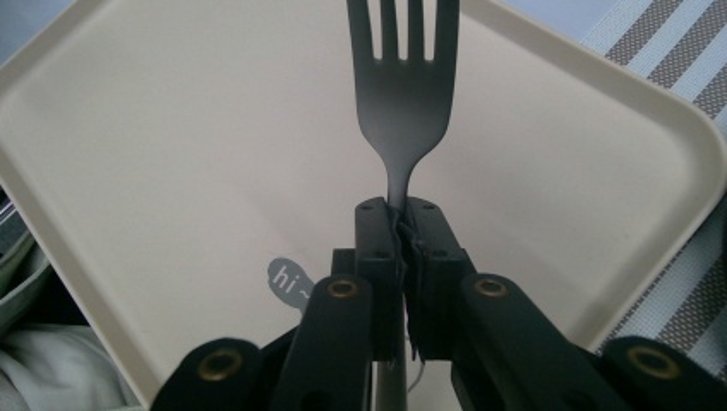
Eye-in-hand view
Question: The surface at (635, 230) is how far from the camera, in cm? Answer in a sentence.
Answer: It's about 16.3 centimetres away.

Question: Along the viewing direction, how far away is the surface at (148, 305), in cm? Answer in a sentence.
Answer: The depth is 20.0 centimetres.

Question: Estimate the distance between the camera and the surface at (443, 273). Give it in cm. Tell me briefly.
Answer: Roughly 7.6 centimetres.

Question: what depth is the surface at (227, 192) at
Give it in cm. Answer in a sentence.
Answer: It's 21.0 centimetres away.

